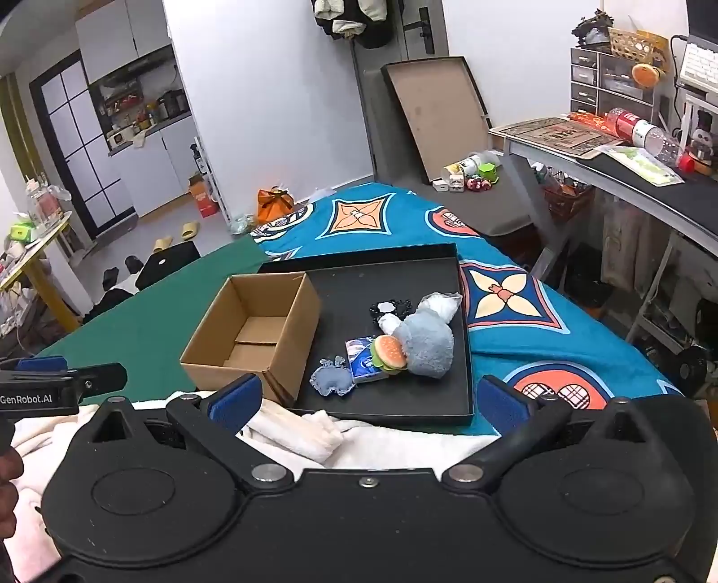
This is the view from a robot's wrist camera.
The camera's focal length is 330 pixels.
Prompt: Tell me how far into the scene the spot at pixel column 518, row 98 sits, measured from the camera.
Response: 873 millimeters, roughly.

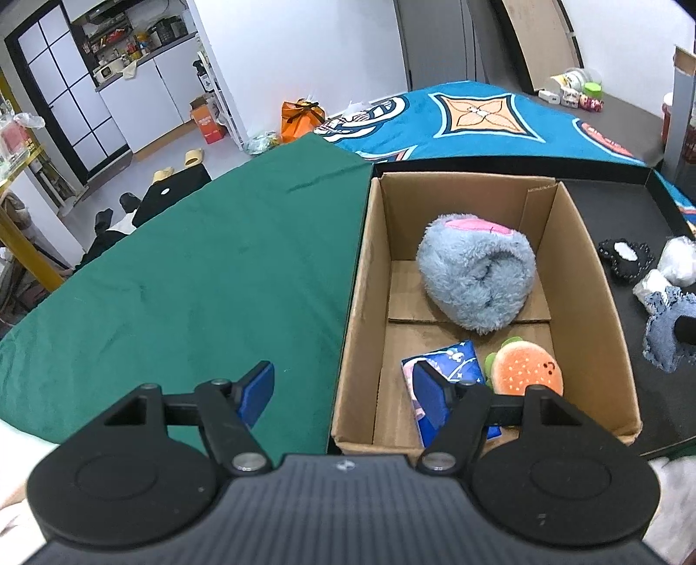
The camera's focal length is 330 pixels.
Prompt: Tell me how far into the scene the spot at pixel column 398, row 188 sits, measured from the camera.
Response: 245 millimeters, roughly.

